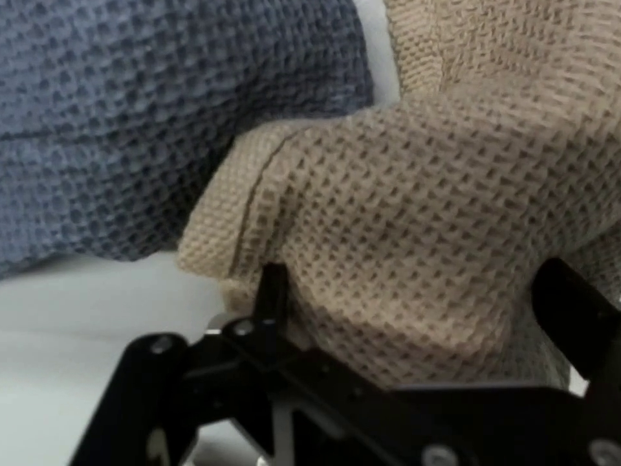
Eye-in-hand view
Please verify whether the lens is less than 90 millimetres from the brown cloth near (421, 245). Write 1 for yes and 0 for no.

0

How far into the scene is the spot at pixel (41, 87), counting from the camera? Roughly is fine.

13 centimetres

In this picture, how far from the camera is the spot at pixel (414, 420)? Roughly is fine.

8 centimetres

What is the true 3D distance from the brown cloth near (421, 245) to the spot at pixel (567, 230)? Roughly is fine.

4 centimetres

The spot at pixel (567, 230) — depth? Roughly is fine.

13 centimetres

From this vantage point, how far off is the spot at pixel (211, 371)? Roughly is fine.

10 centimetres

